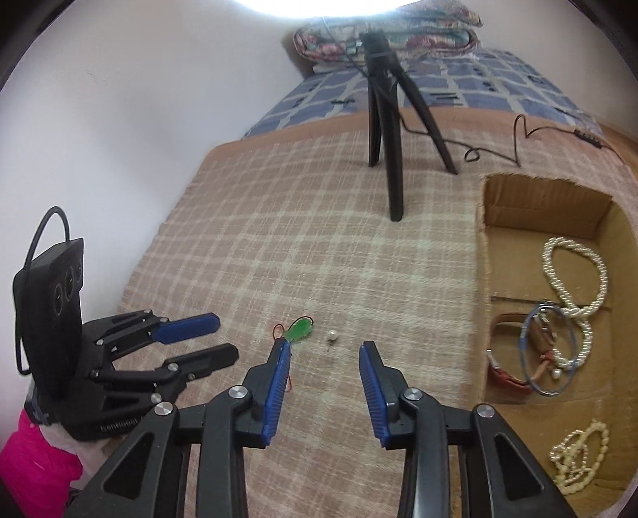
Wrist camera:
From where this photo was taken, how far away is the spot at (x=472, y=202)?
23.8 cm
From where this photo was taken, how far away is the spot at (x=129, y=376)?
10.7 cm
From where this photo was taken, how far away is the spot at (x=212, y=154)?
57.8 cm
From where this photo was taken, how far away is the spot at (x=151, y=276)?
38.9 cm
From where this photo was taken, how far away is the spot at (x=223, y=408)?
6.5 cm
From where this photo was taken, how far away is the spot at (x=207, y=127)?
57.0 cm
